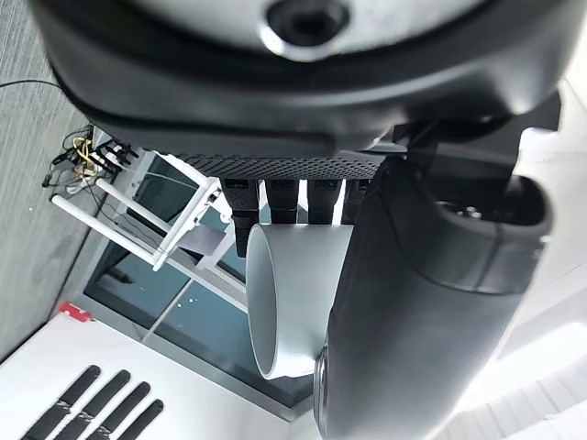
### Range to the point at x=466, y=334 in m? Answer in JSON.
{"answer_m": 0.060}

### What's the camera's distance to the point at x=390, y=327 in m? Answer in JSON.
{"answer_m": 0.065}

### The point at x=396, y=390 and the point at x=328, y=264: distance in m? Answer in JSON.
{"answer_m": 0.060}

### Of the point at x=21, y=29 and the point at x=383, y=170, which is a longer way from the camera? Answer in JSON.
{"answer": "point at x=21, y=29"}

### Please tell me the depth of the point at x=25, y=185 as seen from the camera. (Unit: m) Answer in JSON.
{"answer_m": 1.383}

